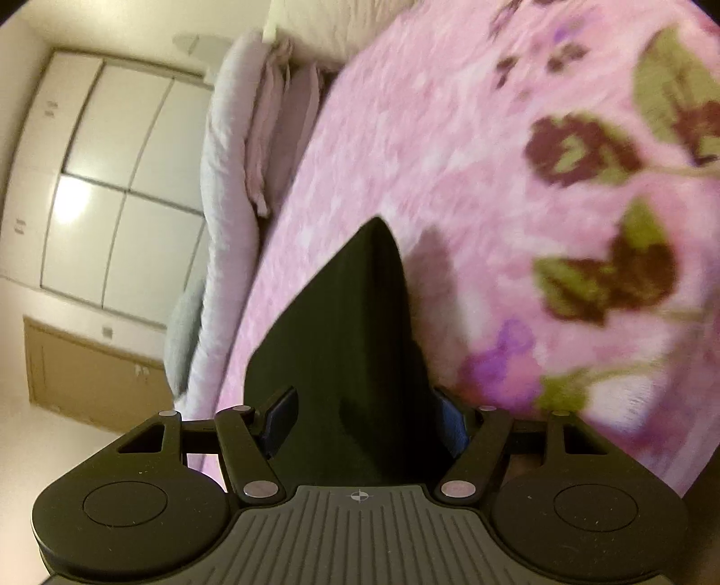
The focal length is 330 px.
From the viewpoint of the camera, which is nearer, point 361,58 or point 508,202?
point 508,202

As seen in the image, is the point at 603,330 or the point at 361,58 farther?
the point at 361,58

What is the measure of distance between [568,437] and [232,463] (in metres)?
0.08

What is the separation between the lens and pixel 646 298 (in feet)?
0.29

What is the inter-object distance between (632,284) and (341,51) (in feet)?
2.61

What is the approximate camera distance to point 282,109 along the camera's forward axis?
0.74m

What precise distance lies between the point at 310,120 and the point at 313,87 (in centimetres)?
9.8

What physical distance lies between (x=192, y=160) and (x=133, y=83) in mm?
779

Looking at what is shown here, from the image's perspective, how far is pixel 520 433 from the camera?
0.08 metres

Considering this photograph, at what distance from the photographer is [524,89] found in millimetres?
153

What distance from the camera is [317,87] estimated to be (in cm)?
72.0

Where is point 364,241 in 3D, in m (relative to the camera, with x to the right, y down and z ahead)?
(0.002, -0.037, 0.172)

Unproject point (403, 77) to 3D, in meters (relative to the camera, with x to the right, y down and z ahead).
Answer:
(0.052, -0.286, 0.334)

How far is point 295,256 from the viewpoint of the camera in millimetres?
564

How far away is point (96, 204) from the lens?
1.66 metres

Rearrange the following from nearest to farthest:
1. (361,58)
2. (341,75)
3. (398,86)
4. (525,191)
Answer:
(525,191), (398,86), (361,58), (341,75)

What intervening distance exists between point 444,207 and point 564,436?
170 millimetres

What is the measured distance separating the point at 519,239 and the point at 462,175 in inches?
2.91

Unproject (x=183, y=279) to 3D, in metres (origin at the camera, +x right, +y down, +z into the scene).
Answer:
(-1.196, -0.237, 2.063)

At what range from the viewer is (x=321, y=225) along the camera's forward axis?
471mm

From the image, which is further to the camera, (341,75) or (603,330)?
(341,75)

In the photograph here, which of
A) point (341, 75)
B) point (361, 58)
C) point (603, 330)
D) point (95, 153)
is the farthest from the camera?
point (95, 153)

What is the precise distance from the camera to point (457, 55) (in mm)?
230
